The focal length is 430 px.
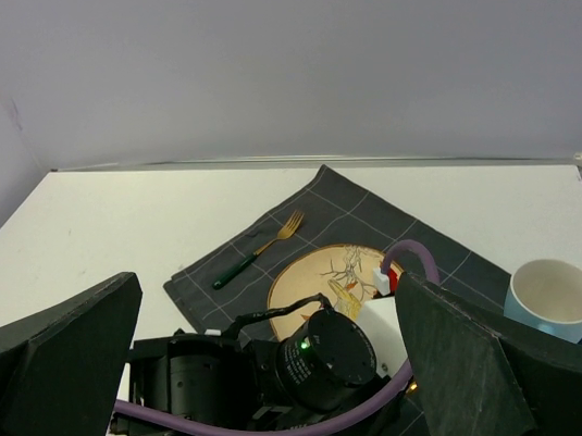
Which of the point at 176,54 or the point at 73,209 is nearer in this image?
the point at 176,54

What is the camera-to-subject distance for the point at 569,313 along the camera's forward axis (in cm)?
47.2

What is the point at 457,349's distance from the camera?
100 mm

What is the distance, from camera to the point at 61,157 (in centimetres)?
101.8

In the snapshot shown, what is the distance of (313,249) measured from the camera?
67.9cm

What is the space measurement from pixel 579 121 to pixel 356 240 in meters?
0.408

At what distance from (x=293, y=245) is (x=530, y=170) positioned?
410mm

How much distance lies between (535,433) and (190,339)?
25.8 cm

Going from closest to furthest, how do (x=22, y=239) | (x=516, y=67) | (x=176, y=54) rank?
(x=516, y=67), (x=176, y=54), (x=22, y=239)

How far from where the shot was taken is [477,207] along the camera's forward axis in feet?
2.253

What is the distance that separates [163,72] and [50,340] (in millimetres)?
783

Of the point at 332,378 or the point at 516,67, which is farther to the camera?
the point at 516,67

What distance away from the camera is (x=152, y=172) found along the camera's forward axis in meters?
0.925

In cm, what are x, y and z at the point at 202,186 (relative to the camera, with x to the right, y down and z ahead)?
(-17.8, -6.3, 85.4)

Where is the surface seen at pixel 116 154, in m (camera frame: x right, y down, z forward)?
(-0.407, -0.148, 0.978)

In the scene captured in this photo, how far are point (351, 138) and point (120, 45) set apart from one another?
0.461 m

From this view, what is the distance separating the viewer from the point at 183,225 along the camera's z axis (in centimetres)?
78.1

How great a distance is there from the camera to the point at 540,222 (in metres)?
0.645

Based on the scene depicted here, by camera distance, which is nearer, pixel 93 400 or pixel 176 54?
pixel 93 400

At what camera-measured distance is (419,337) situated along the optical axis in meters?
0.125

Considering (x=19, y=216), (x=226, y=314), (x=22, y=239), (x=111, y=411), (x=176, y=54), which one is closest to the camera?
(x=111, y=411)

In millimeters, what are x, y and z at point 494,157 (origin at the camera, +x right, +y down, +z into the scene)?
(364, -109, 788)

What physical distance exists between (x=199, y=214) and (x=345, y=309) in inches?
13.63
